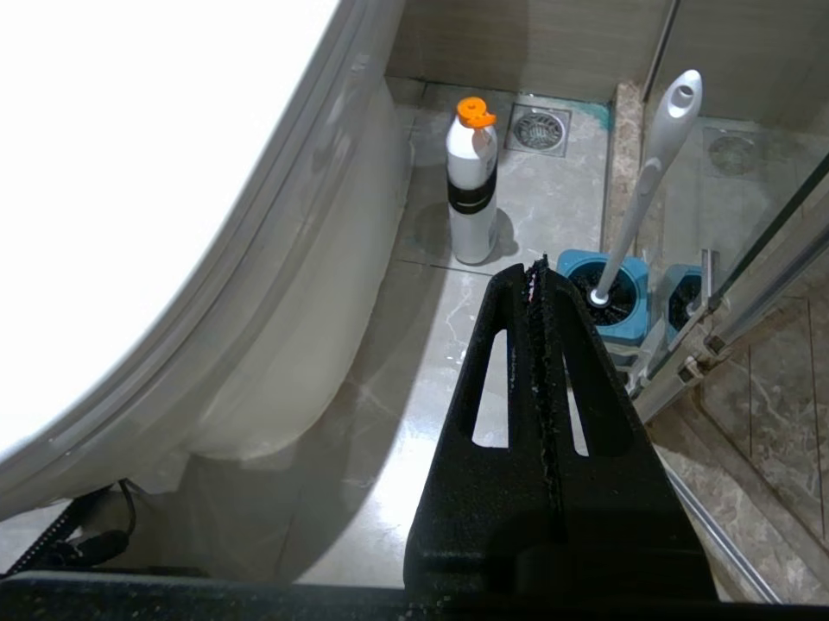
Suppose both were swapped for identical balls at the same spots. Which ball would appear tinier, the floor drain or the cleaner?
the floor drain

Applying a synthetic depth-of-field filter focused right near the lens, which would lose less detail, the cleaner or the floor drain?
the cleaner

